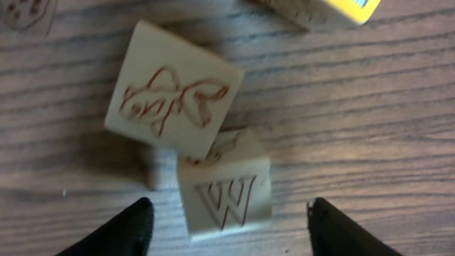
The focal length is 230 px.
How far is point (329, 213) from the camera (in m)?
0.077
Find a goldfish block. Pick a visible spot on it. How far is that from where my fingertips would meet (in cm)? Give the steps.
Where the fingertips would meet: pixel (225, 210), depth ≈ 9.5 cm
Goldfish block: pixel (178, 85), depth ≈ 6.3 cm
Forward = object depth - fingertip depth = 6.3 - 9.5 = -3.2 cm
Right of the fingertips ≈ -1.3 cm
Down from the fingertips ≈ -4.5 cm
Distance = sqrt(forward^2 + right^2 + down^2) = sqrt((-3.2)^2 + (-1.3)^2 + (-4.5)^2) = 5.7 cm
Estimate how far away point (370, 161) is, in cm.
12.0
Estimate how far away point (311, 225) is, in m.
0.093
